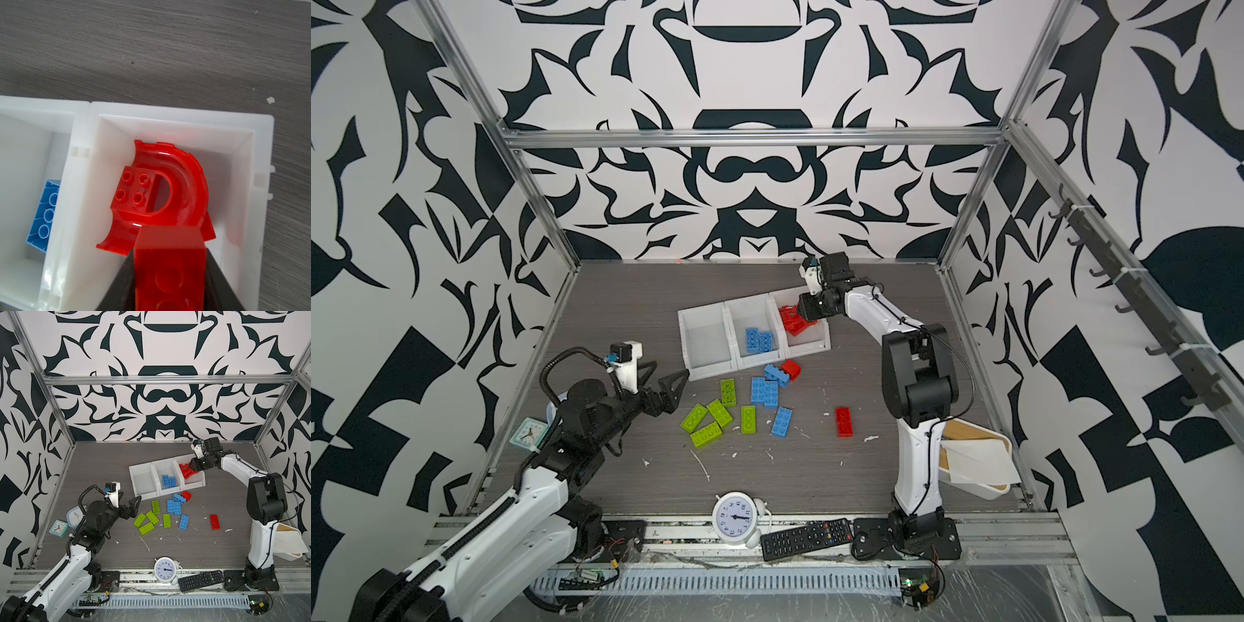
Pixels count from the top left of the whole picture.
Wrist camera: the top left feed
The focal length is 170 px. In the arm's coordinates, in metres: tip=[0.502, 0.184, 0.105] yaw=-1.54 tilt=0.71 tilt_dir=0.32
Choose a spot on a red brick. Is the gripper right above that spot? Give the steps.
Red brick: pixel (170, 271)
Where the gripper would land: (168, 256)
Gap right in the image ≈ 0.006 m
Gap up in the image ≈ 0.000 m
Image right, in the arm's axes = (cos(yaw), sin(yaw)) = (cos(-1.54), sin(-1.54)) = (0.031, -1.000)
Image up, in the arm's axes = (-sin(yaw), cos(yaw)) = (1.000, 0.031)
Move = gap right × image right + gap up × image up = 0.006 × (0.031, -1.000) + 0.000 × (1.000, 0.031) = (0.000, -0.006) m
New position = tip + move = (0.502, 0.184) + (0.000, -0.006) = (0.502, 0.178) m
Length of the move = √(0.000² + (-0.006)²) = 0.006 m
Lined up (within 0.02 m)? 0.006 < 0.02, so yes
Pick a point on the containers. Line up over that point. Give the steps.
Containers: pixel (174, 110)
Where the gripper would land: (168, 256)
Gap right in the image ≈ 0.004 m
Gap up in the image ≈ 0.079 m
Image right, in the arm's axes = (cos(yaw), sin(yaw)) = (cos(-1.54), sin(-1.54)) = (0.031, -1.000)
Image up, in the arm's axes = (-sin(yaw), cos(yaw)) = (1.000, 0.031)
Move = gap right × image right + gap up × image up = 0.004 × (0.031, -1.000) + 0.079 × (1.000, 0.031) = (0.079, -0.002) m
New position = tip + move = (0.502, 0.184) + (0.079, -0.002) = (0.581, 0.182) m
Length of the move = √(0.079² + (-0.002)²) = 0.079 m
Lined up to begin with (within 0.02 m)? 0.079 ≥ 0.02, so no
